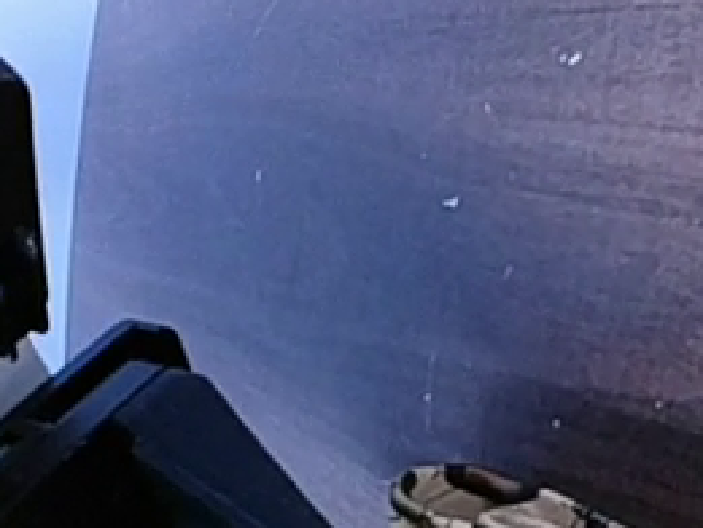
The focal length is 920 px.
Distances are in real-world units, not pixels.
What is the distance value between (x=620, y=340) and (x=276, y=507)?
6.6 cm

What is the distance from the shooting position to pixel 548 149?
17.8 cm

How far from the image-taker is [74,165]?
0.678m

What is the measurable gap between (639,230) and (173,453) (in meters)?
0.090

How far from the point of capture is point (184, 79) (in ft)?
1.337

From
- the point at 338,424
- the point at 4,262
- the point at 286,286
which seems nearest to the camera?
the point at 4,262

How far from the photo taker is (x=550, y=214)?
17.5 centimetres

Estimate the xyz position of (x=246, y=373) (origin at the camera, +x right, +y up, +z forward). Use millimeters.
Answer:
(-37, -37, 316)

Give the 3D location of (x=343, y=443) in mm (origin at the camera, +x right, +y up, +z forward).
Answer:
(-3, -49, 247)

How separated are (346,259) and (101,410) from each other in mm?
101

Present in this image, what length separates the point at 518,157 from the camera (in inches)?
7.33

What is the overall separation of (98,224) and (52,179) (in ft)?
0.415

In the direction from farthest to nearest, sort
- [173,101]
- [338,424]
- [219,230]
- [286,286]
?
[173,101], [219,230], [286,286], [338,424]

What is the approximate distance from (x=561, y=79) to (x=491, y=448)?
0.078 meters

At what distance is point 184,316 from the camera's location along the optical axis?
15.06 inches

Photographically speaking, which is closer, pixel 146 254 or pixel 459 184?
pixel 459 184

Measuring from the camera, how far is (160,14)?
1.518ft

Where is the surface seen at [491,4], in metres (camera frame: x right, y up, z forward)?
(0.030, 0.059, 0.198)

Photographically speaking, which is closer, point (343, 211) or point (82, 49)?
point (343, 211)

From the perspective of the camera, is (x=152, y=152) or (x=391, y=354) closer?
(x=391, y=354)

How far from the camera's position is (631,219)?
155mm

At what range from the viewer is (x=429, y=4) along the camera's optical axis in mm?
222

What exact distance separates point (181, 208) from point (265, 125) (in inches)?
3.75
